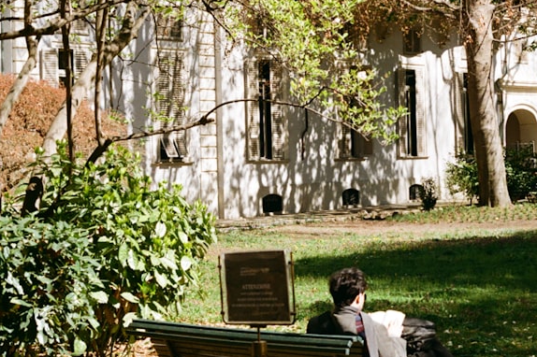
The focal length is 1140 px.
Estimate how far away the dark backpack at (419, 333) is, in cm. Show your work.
Opposite edges: (411, 317), (411, 354)
Physical span ≈ 24.3 cm
Apparent span = 354 - 317 = 37 px
Distance = focal length * physical span / apparent span = 1140 * 24.3 / 37 = 748.7 cm
